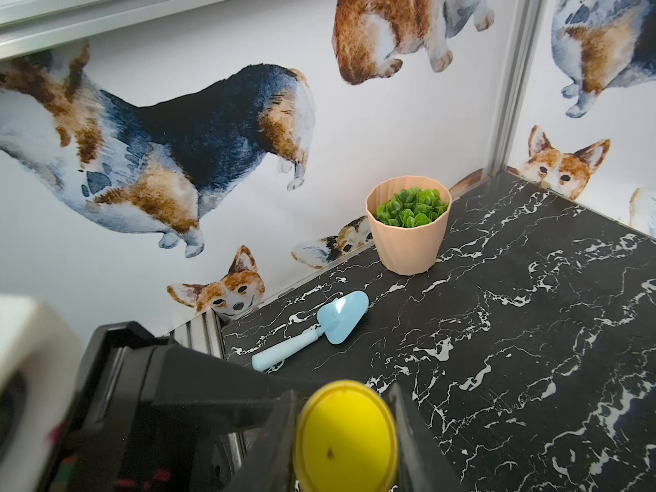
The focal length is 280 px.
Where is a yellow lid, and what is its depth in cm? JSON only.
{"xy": [345, 439], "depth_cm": 8.0}
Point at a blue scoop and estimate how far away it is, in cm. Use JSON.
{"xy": [339, 315], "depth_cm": 44.3}
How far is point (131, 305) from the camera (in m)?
0.439
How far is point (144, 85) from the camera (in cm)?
31.3
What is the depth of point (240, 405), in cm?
10.0
